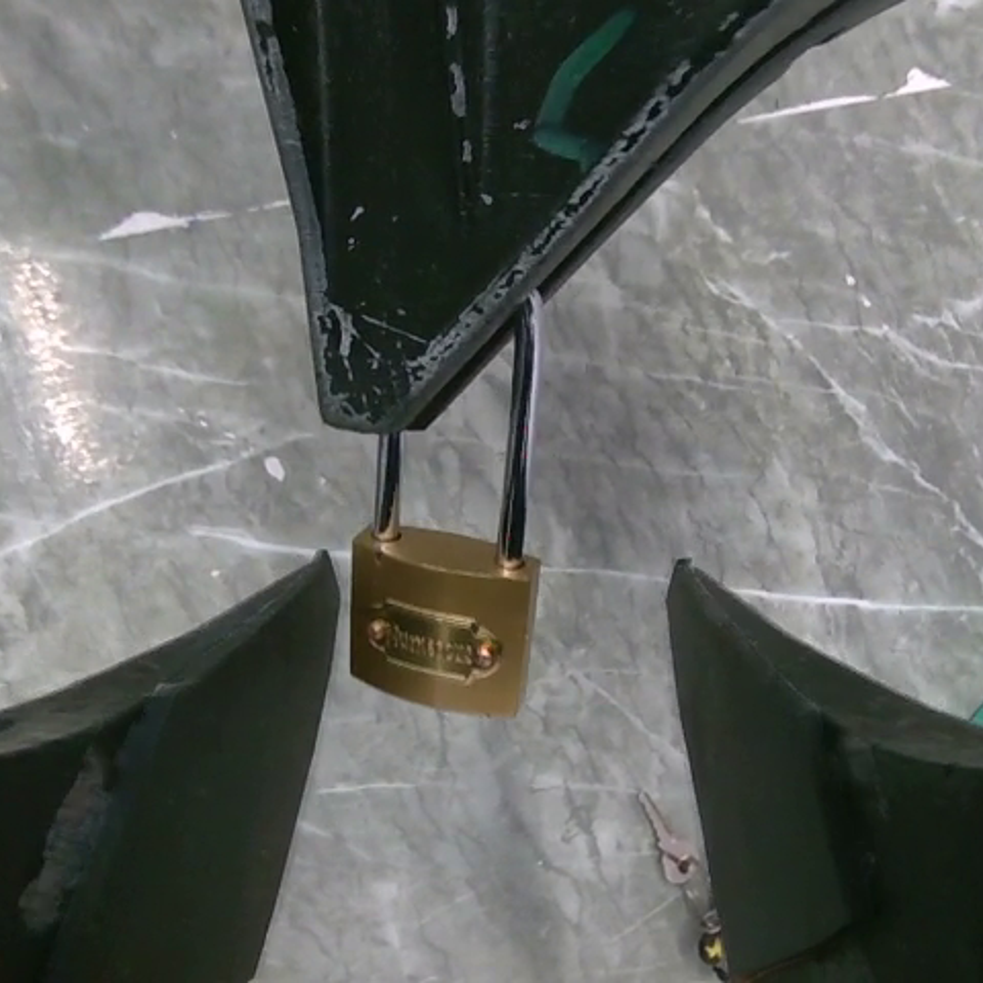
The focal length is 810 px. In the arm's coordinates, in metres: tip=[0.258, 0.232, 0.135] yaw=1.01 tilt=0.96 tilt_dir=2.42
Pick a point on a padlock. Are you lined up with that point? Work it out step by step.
Padlock: pixel (441, 629)
Where the gripper would land, going straight down: (498, 587)
Offset right in the image ~ -0.013 m
Offset up in the image ~ -0.006 m
Image right, in the arm's axes = (cos(yaw), sin(yaw)) = (cos(1.01), sin(1.01)) = (0.532, 0.847)
Image up, in the arm's axes = (-sin(yaw), cos(yaw)) = (-0.847, 0.532)
Move = offset right * image right + offset up * image up = -0.013 * (0.532, 0.847) + (-0.006) * (-0.847, 0.532) = (-0.002, -0.014) m
Target = tip + move = (0.258, 0.232) + (-0.002, -0.014) = (0.256, 0.218) m
Length of the move = sqrt((-0.002)**2 + (-0.014)**2) = 0.014 m
Lined up (within 0.02 m)? 0.014 < 0.02, so yes
